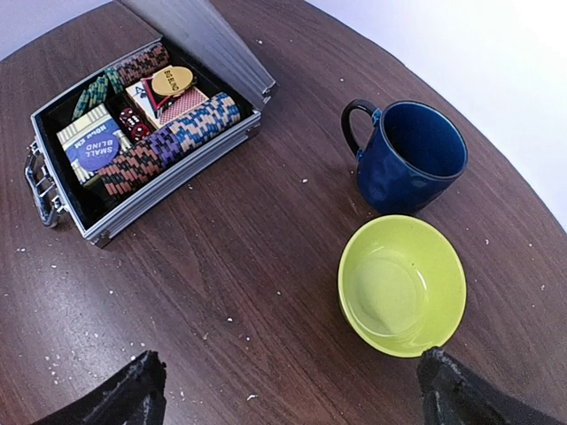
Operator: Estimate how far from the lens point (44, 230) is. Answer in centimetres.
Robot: About 23.9 centimetres.
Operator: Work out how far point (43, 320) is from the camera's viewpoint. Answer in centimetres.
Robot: About 20.2 centimetres.
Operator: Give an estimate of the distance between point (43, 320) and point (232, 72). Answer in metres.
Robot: About 0.302 metres.
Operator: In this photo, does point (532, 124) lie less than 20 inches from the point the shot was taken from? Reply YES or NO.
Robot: YES.
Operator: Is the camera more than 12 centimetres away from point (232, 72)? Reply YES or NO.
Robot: YES.
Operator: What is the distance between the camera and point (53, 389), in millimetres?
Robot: About 177 millimetres.
